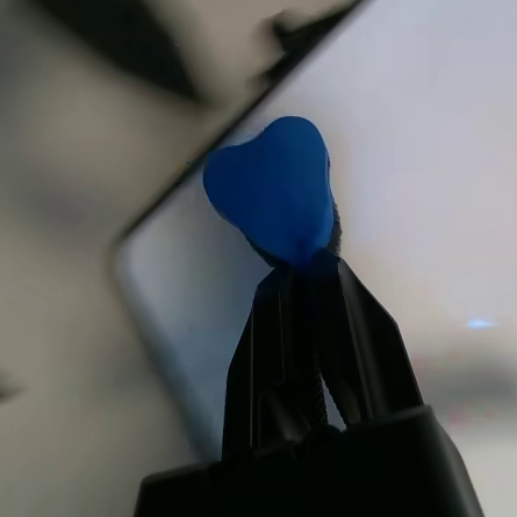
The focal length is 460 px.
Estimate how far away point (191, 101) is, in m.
0.184
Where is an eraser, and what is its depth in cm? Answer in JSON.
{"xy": [272, 192], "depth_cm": 12.7}
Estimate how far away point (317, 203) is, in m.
0.124
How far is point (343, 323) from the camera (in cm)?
9.4
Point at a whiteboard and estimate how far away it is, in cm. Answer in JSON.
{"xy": [510, 192], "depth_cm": 15.4}
